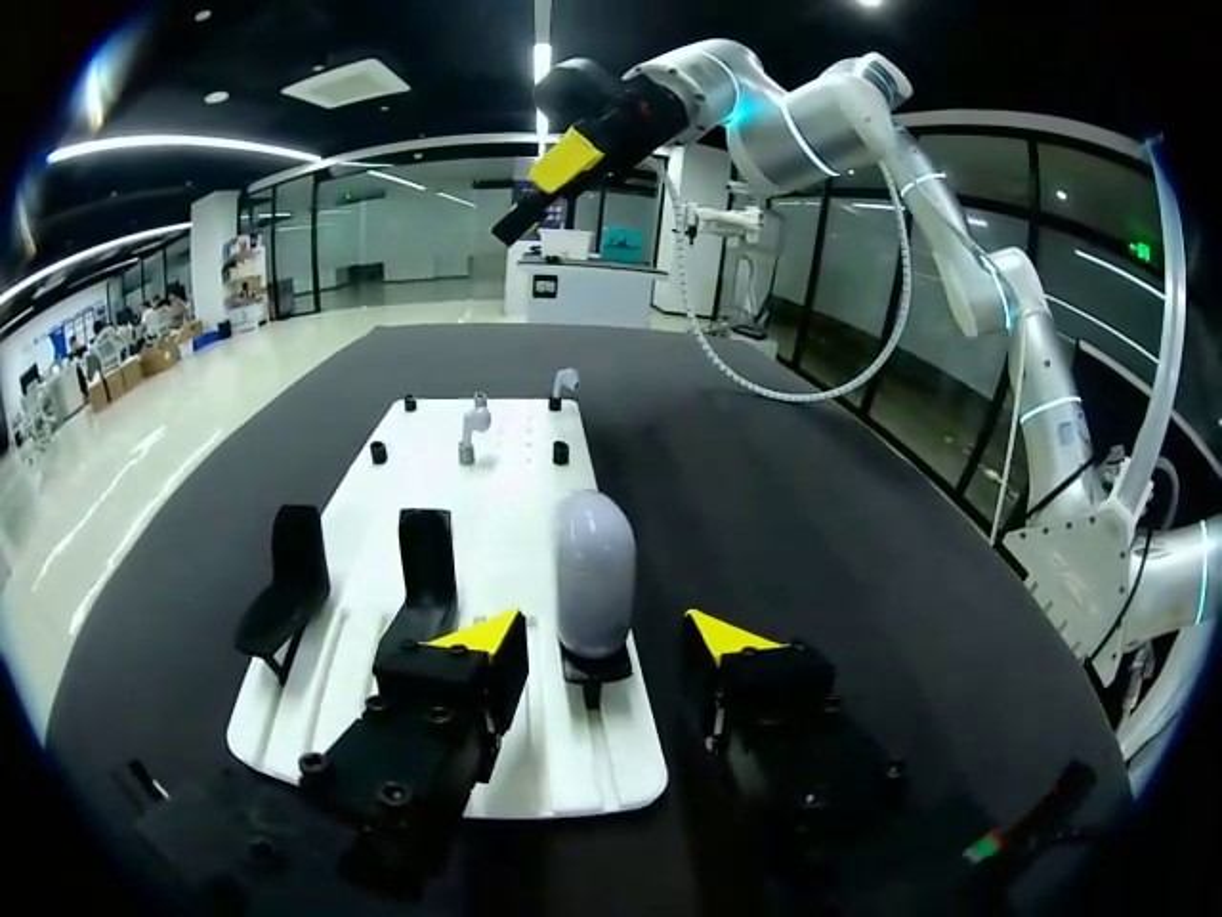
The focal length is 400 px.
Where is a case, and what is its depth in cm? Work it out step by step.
Location: (594, 570)
Edges: (558, 575), (634, 575)
Apparent size = 634 − 558 = 76 px
Real size ≈ 2.0 cm
Depth = focal length × real size ÷ apparent size = 400 × 2.0 ÷ 76 = 10.5 cm
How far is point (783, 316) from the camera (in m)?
3.266
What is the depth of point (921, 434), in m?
1.907
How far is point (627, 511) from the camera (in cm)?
22.6
